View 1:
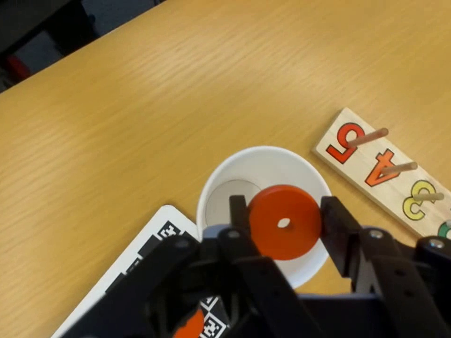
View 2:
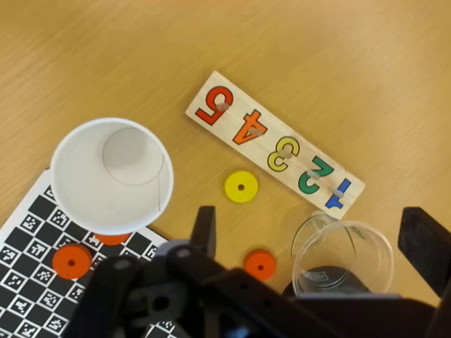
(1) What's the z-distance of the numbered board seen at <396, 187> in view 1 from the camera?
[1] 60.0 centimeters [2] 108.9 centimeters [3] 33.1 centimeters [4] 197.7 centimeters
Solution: 3
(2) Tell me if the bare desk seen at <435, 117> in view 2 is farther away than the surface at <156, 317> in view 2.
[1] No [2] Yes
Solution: 2
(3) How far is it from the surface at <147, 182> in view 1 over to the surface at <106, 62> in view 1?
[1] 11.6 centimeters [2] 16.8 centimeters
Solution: 1
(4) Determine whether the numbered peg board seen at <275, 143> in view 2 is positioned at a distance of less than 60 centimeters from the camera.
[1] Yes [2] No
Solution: 1
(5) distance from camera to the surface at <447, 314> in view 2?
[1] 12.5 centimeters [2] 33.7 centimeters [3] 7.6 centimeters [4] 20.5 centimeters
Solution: 3
